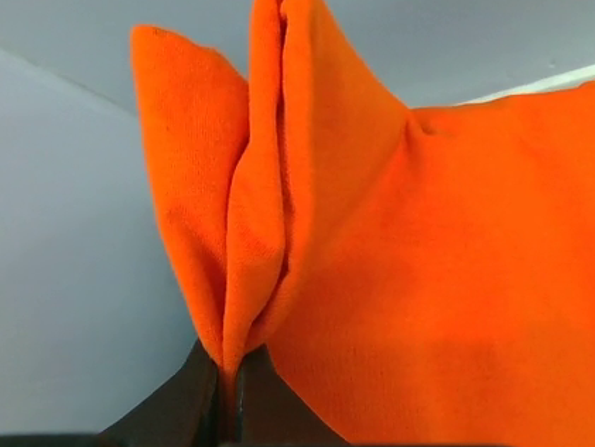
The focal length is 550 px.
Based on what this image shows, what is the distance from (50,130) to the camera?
27.6 centimetres

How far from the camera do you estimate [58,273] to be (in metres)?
0.267

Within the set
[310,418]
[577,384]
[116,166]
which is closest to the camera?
[310,418]

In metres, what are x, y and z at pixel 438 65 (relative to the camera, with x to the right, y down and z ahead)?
(0.075, -0.083, 0.307)

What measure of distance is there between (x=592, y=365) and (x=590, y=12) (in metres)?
0.166

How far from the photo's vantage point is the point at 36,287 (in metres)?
0.254

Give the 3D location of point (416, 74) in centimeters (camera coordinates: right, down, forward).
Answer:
(6.4, -8.1, 31.3)

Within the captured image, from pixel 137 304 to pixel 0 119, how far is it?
0.394 ft

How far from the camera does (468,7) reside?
265 millimetres

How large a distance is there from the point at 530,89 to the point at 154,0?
212 mm

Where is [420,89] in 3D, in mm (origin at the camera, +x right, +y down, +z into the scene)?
(70, -76, 329)

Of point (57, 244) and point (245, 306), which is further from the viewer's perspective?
point (57, 244)

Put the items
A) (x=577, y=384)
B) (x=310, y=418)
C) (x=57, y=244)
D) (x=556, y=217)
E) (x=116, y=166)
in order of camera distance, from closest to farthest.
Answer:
(x=310, y=418), (x=577, y=384), (x=556, y=217), (x=57, y=244), (x=116, y=166)

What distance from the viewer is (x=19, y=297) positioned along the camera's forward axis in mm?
245

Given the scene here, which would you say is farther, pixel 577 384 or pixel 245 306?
pixel 577 384

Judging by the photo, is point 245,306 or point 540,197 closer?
point 245,306

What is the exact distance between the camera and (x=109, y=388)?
0.925 ft

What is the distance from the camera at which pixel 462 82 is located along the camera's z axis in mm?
323

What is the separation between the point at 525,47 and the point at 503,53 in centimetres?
1.0

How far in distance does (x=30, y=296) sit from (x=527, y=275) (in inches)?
8.57

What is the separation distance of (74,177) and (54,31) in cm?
7.1

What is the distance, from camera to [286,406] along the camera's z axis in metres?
0.088

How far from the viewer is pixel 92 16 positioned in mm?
251
